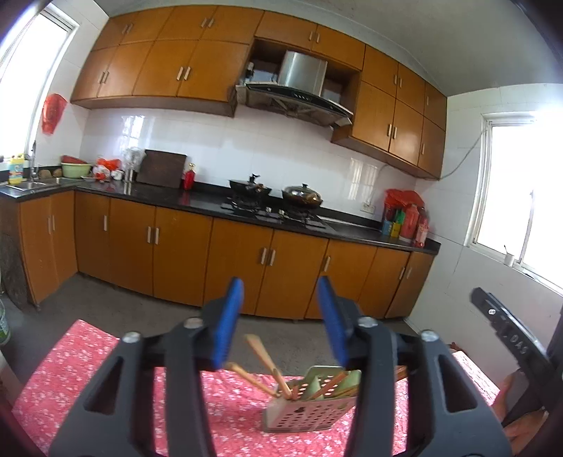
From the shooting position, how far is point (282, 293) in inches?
59.21

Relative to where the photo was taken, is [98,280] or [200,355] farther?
[98,280]

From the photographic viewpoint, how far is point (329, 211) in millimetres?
2015

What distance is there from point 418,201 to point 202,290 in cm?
217.2

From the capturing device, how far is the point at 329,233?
1.436m

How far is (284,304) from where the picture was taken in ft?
5.039

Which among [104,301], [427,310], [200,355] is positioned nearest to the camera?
[200,355]

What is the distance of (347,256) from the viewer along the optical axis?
150.8 centimetres

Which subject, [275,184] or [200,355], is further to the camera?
[275,184]

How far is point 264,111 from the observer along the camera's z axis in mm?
1704

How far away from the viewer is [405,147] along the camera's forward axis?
1.598 m

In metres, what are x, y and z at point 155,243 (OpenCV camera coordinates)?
(-0.826, 0.090, 1.253)

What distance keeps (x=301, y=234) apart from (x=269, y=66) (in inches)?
61.53

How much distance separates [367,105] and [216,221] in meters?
1.480

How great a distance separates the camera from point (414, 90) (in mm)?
1468

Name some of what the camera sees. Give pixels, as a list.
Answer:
- red floral tablecloth [70,380]

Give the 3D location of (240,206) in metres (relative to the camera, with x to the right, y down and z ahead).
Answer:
(-0.283, -0.165, 1.515)

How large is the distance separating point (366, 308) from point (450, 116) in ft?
7.194
